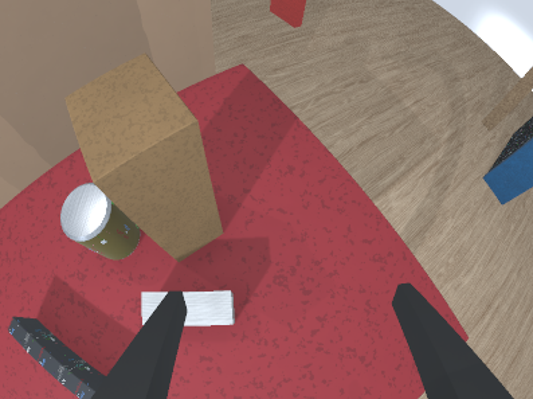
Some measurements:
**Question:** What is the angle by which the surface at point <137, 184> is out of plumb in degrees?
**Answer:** 0

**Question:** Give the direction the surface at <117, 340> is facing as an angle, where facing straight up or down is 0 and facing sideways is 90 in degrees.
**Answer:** 0

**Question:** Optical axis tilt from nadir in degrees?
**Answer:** 24

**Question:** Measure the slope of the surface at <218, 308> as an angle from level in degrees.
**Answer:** 0

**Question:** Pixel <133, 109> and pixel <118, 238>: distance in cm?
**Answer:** 21

